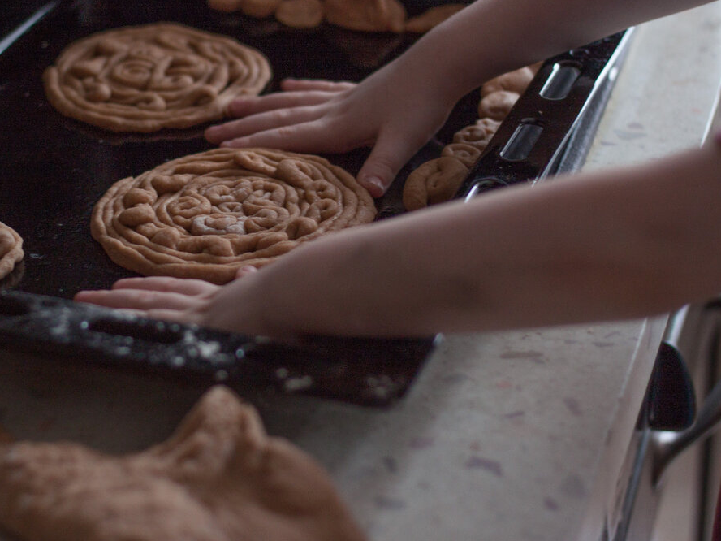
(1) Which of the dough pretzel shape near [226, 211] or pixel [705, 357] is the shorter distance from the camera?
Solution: dough pretzel shape near [226, 211]
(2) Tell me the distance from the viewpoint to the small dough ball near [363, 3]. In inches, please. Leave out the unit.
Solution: 36.3
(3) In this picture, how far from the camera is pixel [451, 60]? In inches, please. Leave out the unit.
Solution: 30.4
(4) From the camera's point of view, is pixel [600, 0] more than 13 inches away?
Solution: Yes.
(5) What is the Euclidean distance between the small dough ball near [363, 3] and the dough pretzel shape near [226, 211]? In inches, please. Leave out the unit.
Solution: 8.9
